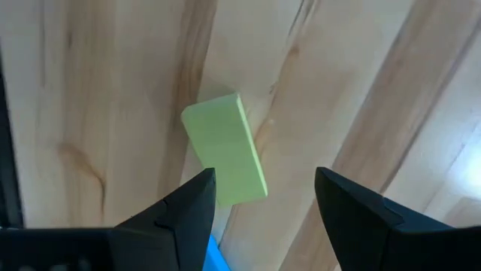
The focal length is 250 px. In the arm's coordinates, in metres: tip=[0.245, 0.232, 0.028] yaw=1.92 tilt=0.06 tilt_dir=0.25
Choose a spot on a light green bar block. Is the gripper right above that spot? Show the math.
Light green bar block: at (225, 147)
Spot straight below the gripper: (264, 144)
Offset right in the image ≈ -0.020 m
Offset up in the image ≈ 0.005 m
Image right, in the arm's axes = (cos(yaw), sin(yaw)) = (cos(1.92), sin(1.92)) = (-0.342, 0.940)
Image up, in the arm's axes = (-sin(yaw), cos(yaw)) = (-0.940, -0.342)
Move = offset right × image right + offset up × image up = -0.020 × (-0.342, 0.940) + 0.005 × (-0.940, -0.342) = (0.002, -0.021) m
Target = tip + move = (0.245, 0.232) + (0.002, -0.021) = (0.247, 0.211) m
Distance to move = √(0.002² + (-0.021)²) = 0.021 m
Lined up (within 0.02 m)? 0.021 ≥ 0.02, so no
